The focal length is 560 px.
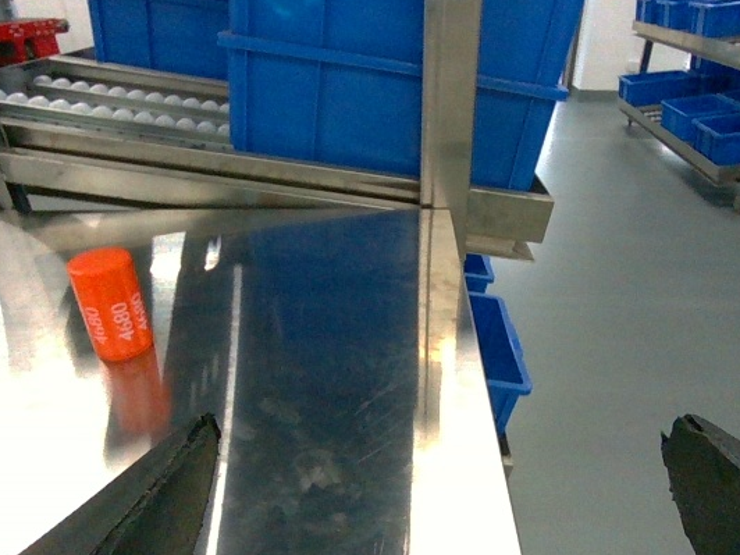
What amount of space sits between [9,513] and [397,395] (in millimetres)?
258

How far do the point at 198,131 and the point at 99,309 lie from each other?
0.61 metres

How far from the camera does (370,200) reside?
2.606 feet

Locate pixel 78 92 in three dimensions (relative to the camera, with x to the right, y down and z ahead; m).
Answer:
(-0.548, -0.348, 1.082)

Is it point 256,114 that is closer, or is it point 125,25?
point 256,114

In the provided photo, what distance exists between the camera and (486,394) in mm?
421

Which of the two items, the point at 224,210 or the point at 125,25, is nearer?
the point at 224,210

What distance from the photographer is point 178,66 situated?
1246mm

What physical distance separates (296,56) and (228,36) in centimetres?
9.1

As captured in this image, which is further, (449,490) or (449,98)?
(449,98)

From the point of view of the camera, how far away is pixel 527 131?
2.596 feet

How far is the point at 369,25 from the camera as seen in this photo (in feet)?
2.46

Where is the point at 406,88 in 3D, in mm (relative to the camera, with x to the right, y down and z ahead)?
(51, -259, 776)

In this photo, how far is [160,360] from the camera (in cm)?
46.7

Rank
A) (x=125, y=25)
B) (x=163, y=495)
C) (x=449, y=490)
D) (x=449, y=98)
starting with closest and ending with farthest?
(x=163, y=495) → (x=449, y=490) → (x=449, y=98) → (x=125, y=25)

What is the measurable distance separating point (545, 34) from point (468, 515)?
24.99 inches

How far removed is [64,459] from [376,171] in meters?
0.57

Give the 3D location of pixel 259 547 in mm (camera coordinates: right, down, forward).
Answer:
(-62, 151, 305)

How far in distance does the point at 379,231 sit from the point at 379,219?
1.45 inches

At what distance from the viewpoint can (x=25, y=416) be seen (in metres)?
0.41

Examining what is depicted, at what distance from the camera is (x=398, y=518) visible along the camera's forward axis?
0.32 metres

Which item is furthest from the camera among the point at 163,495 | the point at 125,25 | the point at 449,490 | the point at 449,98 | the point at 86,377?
the point at 125,25

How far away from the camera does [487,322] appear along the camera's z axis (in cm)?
131.1
